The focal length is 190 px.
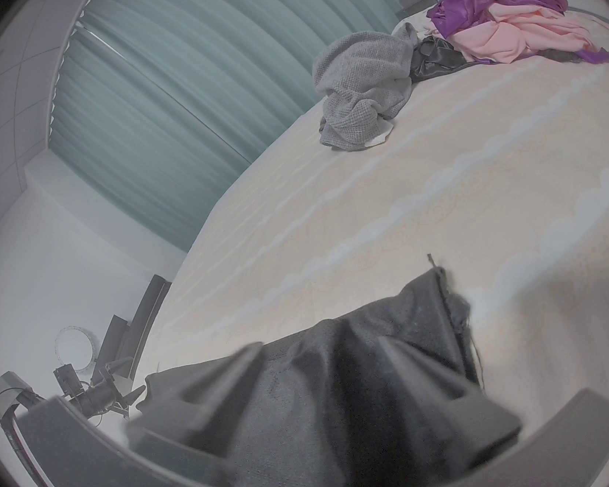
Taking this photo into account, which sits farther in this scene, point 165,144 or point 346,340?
point 165,144

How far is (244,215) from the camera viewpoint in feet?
1.408

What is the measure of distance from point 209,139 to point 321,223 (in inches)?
63.26

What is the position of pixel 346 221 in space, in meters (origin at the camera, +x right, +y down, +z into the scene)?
(0.035, -0.019, 0.155)

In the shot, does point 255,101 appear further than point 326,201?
Yes

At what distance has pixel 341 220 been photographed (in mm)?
160

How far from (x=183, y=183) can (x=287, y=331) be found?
1974 millimetres

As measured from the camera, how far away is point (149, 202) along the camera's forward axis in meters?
1.738

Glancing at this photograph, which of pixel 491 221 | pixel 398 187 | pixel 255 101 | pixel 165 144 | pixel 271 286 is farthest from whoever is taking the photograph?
pixel 165 144

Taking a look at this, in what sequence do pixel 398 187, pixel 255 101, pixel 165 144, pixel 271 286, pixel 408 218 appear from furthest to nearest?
1. pixel 165 144
2. pixel 255 101
3. pixel 271 286
4. pixel 398 187
5. pixel 408 218

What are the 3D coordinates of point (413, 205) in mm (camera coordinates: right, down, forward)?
(72, -26, 113)

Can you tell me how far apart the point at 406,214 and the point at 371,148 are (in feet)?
0.385

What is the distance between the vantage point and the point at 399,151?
156 millimetres

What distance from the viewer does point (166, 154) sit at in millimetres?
1391

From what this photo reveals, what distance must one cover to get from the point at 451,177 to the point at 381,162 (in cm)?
7.6

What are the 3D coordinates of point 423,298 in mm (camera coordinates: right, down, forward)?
(53, 25, 75)

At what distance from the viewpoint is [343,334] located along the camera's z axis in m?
0.096

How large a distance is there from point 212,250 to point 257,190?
20.1cm

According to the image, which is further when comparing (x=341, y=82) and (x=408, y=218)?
(x=341, y=82)

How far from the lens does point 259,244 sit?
0.853 feet

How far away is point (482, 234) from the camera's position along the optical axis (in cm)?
7.2

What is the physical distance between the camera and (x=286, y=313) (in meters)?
0.145

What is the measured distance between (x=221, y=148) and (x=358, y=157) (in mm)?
1551
